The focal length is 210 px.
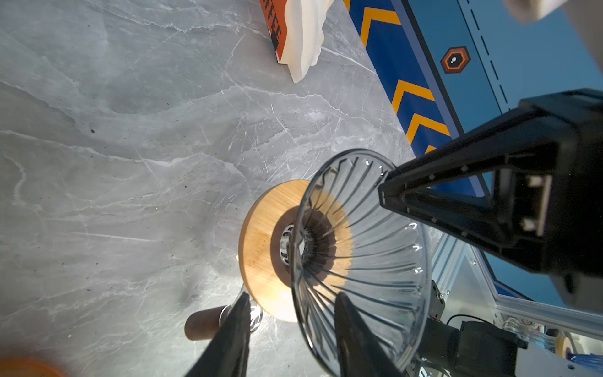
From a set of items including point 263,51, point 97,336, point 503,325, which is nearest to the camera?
point 97,336

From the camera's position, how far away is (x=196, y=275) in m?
0.232

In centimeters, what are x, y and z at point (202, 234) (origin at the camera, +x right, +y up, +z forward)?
(-10.4, -5.4, 24.1)

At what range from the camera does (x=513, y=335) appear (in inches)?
11.22

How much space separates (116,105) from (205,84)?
96 mm

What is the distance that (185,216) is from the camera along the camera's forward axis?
235 millimetres

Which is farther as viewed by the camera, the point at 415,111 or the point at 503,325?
the point at 503,325

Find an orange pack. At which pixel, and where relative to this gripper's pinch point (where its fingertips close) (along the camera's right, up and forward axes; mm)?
(272,32), offset (-31, 264, 223)

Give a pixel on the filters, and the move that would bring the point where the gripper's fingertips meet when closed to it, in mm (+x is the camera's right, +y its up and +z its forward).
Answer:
[303,35], offset (14, 230, 178)

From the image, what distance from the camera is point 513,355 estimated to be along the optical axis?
271 mm

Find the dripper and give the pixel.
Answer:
[375, 261]

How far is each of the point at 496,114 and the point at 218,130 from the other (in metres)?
0.507

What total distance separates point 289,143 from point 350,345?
0.267 metres

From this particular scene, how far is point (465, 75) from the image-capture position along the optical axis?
0.408m

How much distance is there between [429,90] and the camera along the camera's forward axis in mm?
462

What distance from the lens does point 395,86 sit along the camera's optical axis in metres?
0.505

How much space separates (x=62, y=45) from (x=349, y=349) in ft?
1.072

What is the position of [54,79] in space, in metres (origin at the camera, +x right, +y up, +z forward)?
(-0.223, 0.092, 0.196)

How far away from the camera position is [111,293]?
0.644 feet

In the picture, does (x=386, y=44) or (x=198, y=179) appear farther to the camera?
(x=386, y=44)
